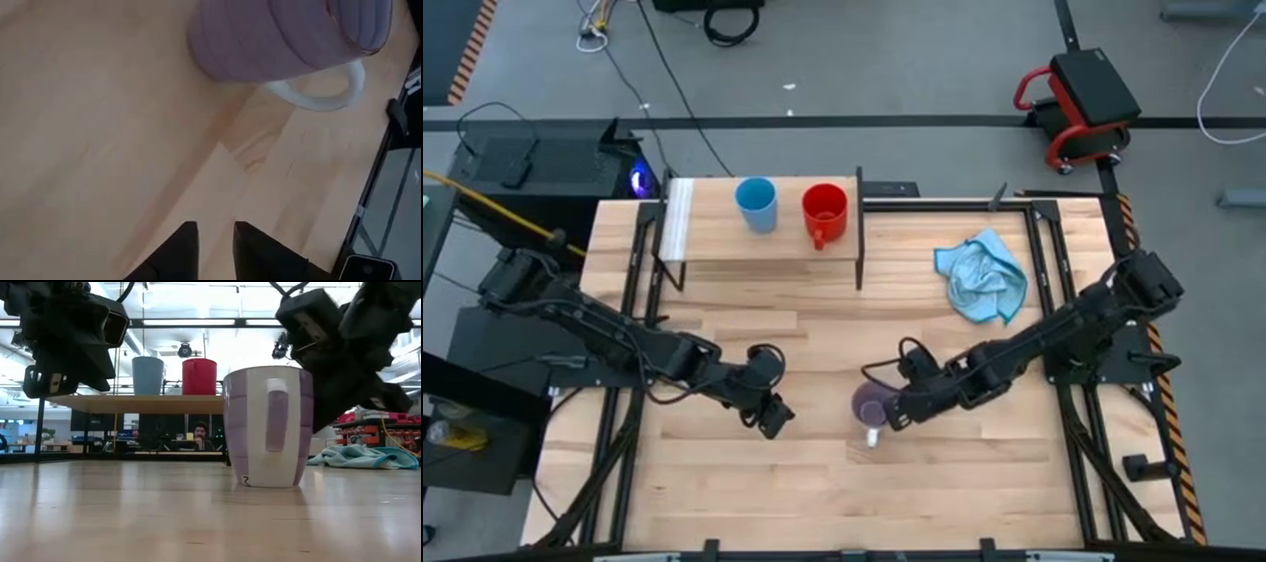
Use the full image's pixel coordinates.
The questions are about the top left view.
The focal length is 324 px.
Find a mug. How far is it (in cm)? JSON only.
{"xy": [286, 35], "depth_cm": 18.3}
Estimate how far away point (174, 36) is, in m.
0.224
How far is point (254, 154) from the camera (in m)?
0.272
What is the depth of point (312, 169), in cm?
32.4
